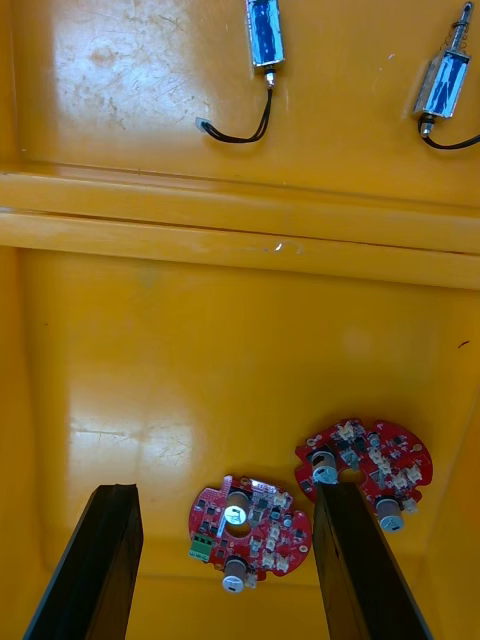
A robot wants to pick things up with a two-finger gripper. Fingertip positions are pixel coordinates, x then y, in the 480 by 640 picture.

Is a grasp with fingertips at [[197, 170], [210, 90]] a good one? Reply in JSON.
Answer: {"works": true}

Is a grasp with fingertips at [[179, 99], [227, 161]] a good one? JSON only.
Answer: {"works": false, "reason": "slips"}

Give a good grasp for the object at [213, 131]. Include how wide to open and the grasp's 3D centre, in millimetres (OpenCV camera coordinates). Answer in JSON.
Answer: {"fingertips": [[229, 165], [234, 109]], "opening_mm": 28, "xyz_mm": [1, -93, 212]}

